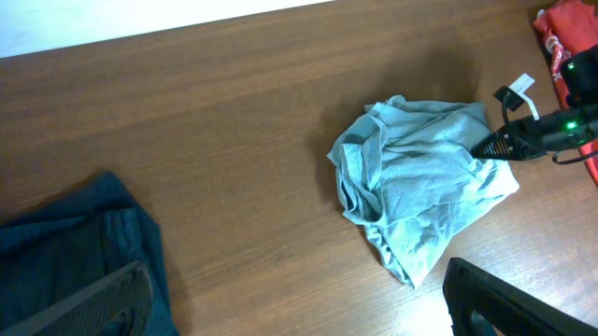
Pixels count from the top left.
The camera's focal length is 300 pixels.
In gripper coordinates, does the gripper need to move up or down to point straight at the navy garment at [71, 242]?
down
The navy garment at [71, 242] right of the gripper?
no
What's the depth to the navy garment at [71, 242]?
about 38.0 centimeters
